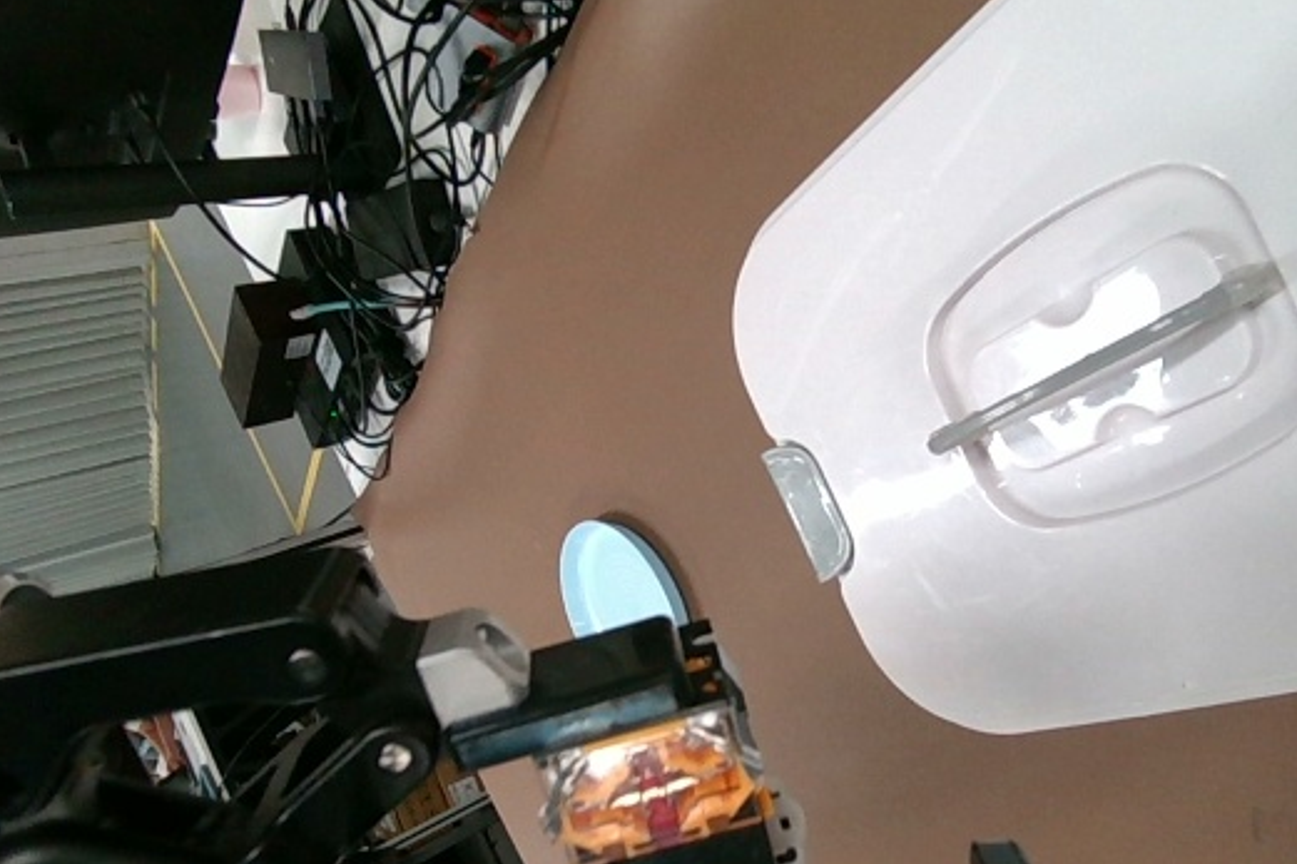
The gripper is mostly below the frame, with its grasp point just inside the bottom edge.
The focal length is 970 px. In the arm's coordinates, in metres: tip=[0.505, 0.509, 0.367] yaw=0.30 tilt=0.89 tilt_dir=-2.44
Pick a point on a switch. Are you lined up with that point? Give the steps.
Switch: at (660, 805)
Spot straight below the gripper: (768, 810)
Error right in the picture ≈ -0.014 m
Error up in the picture ≈ 0.000 m
Picture right, in the arm's axes = (cos(yaw), sin(yaw)) = (cos(0.30), sin(0.30)) = (0.955, 0.296)
Picture up, in the arm's axes = (-sin(yaw), cos(yaw)) = (-0.296, 0.955)
Move = error right × picture right + error up × picture up = -0.014 × (0.955, 0.296) + 0.000 × (-0.296, 0.955) = (-0.013, -0.004) m
Target = tip + move = (0.505, 0.509) + (-0.013, -0.004) = (0.492, 0.505) m
Length of the move = √((-0.013)² + (-0.004)²) = 0.014 m
Lined up (within 0.02 m)? 0.014 < 0.02, so yes
